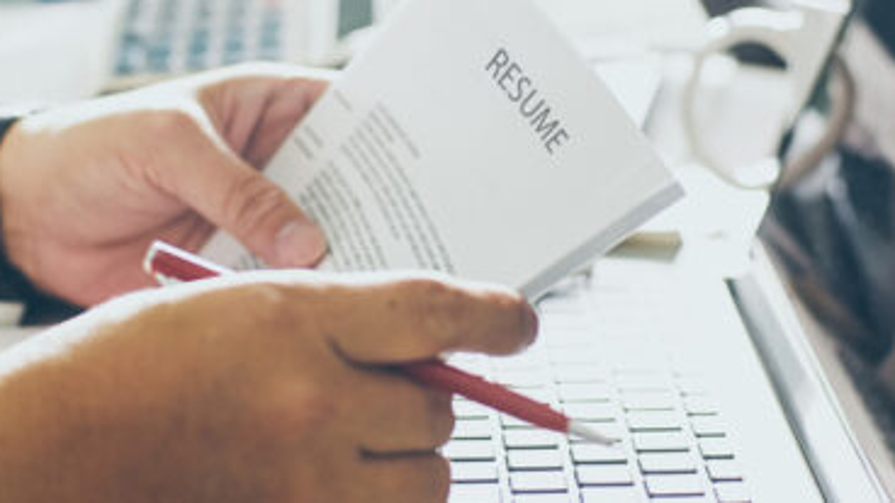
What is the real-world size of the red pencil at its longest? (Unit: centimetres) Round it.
My estimate is 13 centimetres.

